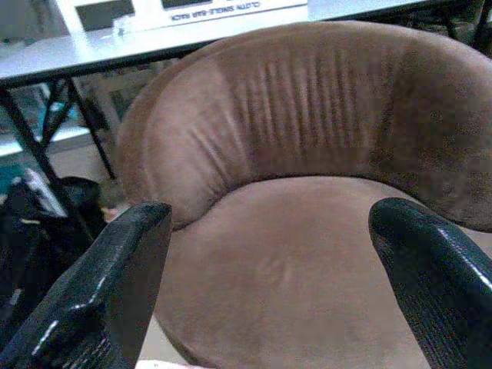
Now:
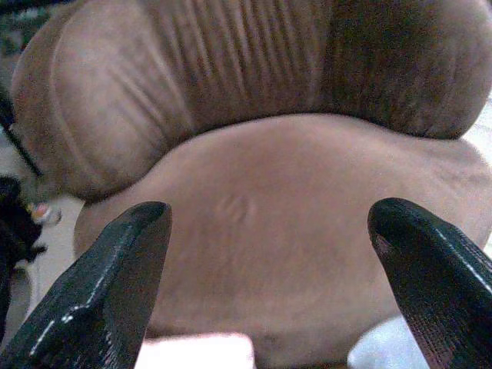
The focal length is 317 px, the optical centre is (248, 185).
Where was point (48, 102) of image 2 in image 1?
[140, 156]
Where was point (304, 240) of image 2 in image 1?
[326, 312]
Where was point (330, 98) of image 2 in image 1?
[379, 169]
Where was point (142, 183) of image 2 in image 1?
[200, 224]
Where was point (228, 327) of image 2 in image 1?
out of view
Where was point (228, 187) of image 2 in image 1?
[271, 246]
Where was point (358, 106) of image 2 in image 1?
[404, 181]
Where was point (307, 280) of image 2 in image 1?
[322, 350]
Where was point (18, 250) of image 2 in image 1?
hidden
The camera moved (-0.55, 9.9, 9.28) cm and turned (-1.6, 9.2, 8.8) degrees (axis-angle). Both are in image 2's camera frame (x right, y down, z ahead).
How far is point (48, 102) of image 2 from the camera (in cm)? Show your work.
Same point in image 1: (140, 156)
Lens distortion: small
Without the rotation = (140, 156) rotated by (1.6, -9.2, -8.8) degrees = (75, 167)
Shift in y = 167 - 102 = 65 px
Pixels from centre = 167 - 185 = -18 px
Depth = (focal length · move down - pixels from centre · move ahead) / shift = (317 · 9.9 - (-18) · 9.28) / 65 = (3138.3 - (-167.04)) / 65 = 3305.34 / 65 = 50.9 cm
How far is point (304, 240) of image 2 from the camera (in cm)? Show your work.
Same point in image 1: (326, 312)
Lens distortion: small
Without the rotation = (326, 312) rotated by (1.6, -9.2, -8.8) degrees = (290, 289)
Shift in y = 289 - 240 = 49 px
Pixels from centre = 289 - 185 = 104 px
Depth = (focal length · move down - pixels from centre · move ahead) / shift = (317 · 9.9 - 104 · 9.28) / 49 = (3138.3 - 965.12) / 49 = 2173.18 / 49 = 44.4 cm
